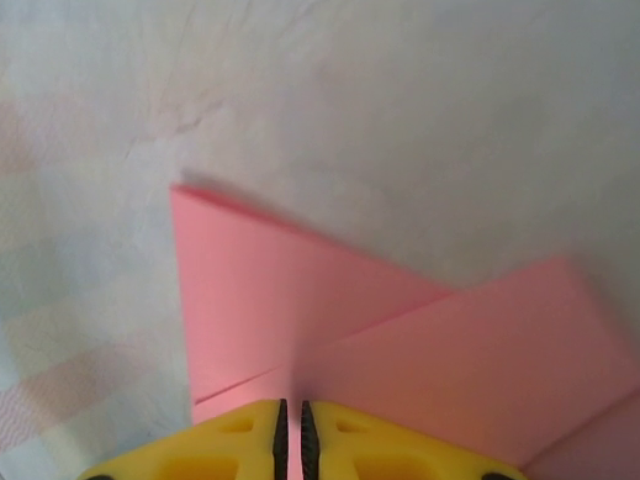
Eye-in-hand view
Which is farther from the spot the photo was taken from, the spot at pixel (385, 83) or the spot at pixel (155, 254)?
spot at pixel (155, 254)

What's the range from the camera to the spot at pixel (32, 175) in mm? Digits only.
153

Is the spot at pixel (123, 388) less than 64 mm out from the lens?
no

From the spot at pixel (123, 388), how far is the spot at pixel (155, 254) in mm? Digits only.
67

What is the distance between the spot at pixel (385, 83) and the spot at pixel (545, 120), measured point to point in mm? Digits only.
20

Estimate depth: the spot at pixel (545, 120). (Unit: mm) Digits only.
52

So how far away from us is the spot at pixel (217, 159) in this picture in mm? Digits only.
88

What's the straight distance from the spot at pixel (413, 275) over to the spot at pixel (217, 159) in mm? Digits only.
43

